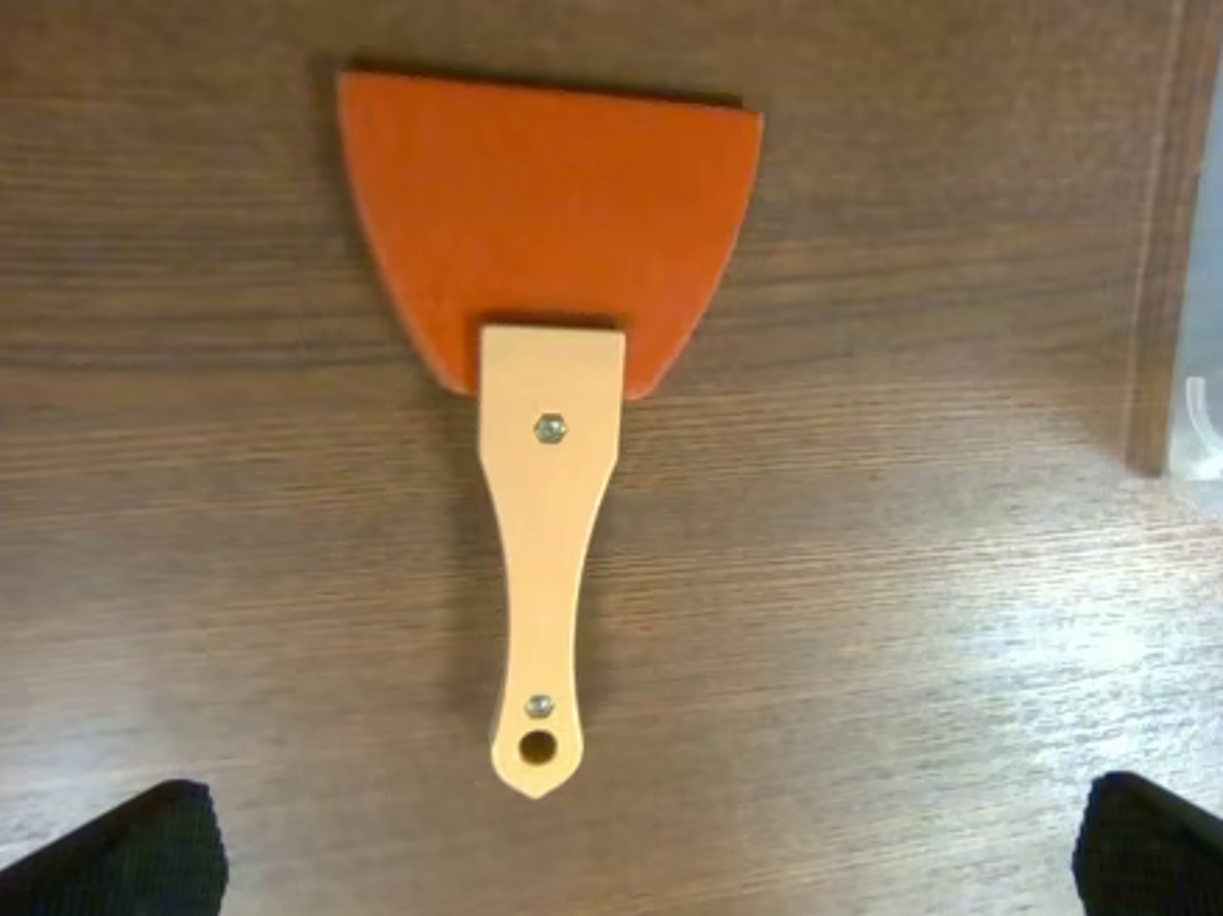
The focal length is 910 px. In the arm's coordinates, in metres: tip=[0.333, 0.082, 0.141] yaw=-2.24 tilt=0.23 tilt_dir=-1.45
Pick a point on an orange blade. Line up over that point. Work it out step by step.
Orange blade: pixel (551, 199)
Spot straight below the gripper: (562, 485)
Gap right in the picture ≈ -0.001 m
Gap up in the picture ≈ 0.067 m
Picture right, in the arm's axes = (cos(yaw), sin(yaw)) = (cos(-2.24), sin(-2.24)) = (-0.620, -0.784)
Picture up, in the arm's axes = (-sin(yaw), cos(yaw)) = (0.784, -0.620)
Move = gap right * picture right + gap up * picture up = -0.001 * (-0.620, -0.784) + 0.067 * (0.784, -0.620) = (0.053, -0.041) m
Goal = tip + move = (0.333, 0.082) + (0.053, -0.041) = (0.386, 0.041) m
Distance to move = sqrt(0.053^2 + (-0.041)^2) = 0.067 m
Lined up to begin with (within 0.02 m)? 0.067 >= 0.02, so no
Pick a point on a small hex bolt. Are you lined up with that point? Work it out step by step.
Small hex bolt: pixel (551, 428)
Spot straight below the gripper: (562, 485)
Gap right in the picture ≈ -0.003 m
Gap up in the picture ≈ 0.015 m
Picture right, in the arm's axes = (cos(yaw), sin(yaw)) = (cos(-2.24), sin(-2.24)) = (-0.620, -0.784)
Picture up, in the arm's axes = (-sin(yaw), cos(yaw)) = (0.784, -0.620)
Move = gap right * picture right + gap up * picture up = -0.003 * (-0.620, -0.784) + 0.015 * (0.784, -0.620) = (0.014, -0.007) m
Goal = tip + move = (0.333, 0.082) + (0.014, -0.007) = (0.347, 0.075) m
Distance to move = sqrt(0.014^2 + (-0.007)^2) = 0.016 m
Lined up (within 0.02 m)? 0.016 < 0.02, so yes
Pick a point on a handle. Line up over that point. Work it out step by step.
Handle: pixel (551, 367)
Spot straight below the gripper: (562, 485)
Gap right in the picture ≈ -0.002 m
Gap up in the picture ≈ 0.029 m
Picture right, in the arm's axes = (cos(yaw), sin(yaw)) = (cos(-2.24), sin(-2.24)) = (-0.620, -0.784)
Picture up, in the arm's axes = (-sin(yaw), cos(yaw)) = (0.784, -0.620)
Move = gap right * picture right + gap up * picture up = -0.002 * (-0.620, -0.784) + 0.029 * (0.784, -0.620) = (0.024, -0.016) m
Goal = tip + move = (0.333, 0.082) + (0.024, -0.016) = (0.357, 0.066) m
Distance to move = sqrt(0.024^2 + (-0.016)^2) = 0.029 m
Lined up to begin with (within 0.02 m)? 0.029 >= 0.02, so no
